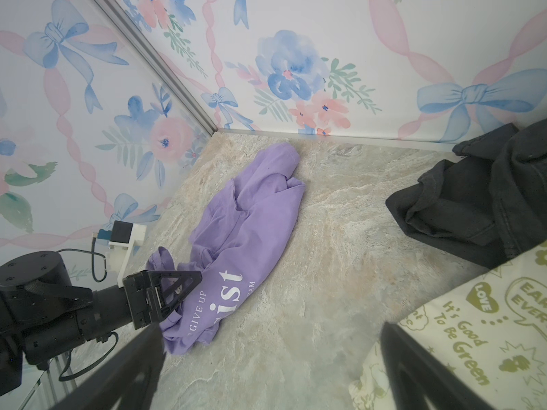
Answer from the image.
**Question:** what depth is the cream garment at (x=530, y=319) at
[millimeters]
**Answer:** I'd say 216mm.

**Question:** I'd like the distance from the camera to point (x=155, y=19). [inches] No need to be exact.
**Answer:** That's 20in.

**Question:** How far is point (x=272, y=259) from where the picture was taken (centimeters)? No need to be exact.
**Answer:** Point (x=272, y=259) sits about 41cm away.

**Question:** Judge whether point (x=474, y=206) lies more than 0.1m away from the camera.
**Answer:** Yes.

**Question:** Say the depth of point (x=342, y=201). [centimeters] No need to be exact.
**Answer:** Point (x=342, y=201) sits about 43cm away.

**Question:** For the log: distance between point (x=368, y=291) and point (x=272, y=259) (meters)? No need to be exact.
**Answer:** ~0.16m

